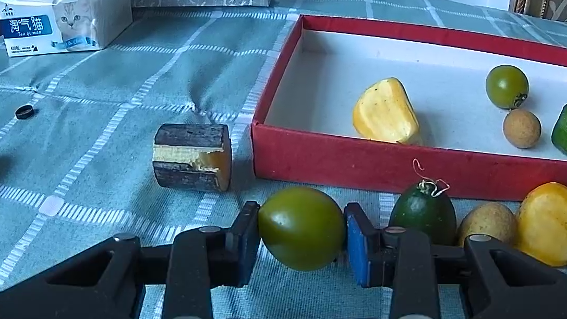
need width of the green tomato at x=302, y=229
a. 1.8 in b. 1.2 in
b
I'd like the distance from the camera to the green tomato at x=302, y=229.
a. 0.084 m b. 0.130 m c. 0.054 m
b
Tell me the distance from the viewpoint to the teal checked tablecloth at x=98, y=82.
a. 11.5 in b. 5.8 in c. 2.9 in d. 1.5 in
a
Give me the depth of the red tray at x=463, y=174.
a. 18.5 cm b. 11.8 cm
a
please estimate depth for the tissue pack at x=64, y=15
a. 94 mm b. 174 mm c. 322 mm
c
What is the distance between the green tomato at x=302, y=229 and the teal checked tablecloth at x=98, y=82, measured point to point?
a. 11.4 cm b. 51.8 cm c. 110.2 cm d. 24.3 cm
d
